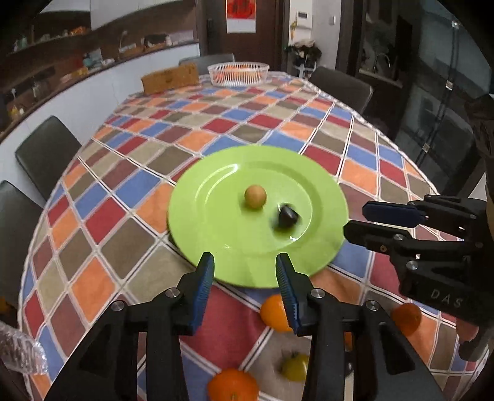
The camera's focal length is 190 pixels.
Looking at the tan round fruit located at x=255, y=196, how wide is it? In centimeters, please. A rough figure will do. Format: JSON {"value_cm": 3}
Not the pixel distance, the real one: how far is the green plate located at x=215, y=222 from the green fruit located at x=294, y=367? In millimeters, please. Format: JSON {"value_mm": 173}
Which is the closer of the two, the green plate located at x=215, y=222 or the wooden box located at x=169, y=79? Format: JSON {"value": "green plate"}
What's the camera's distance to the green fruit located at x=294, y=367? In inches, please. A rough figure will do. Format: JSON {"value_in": 4}
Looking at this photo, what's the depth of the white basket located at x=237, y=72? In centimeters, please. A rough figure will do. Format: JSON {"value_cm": 60}
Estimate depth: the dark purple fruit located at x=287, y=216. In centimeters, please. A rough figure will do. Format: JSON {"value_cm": 20}
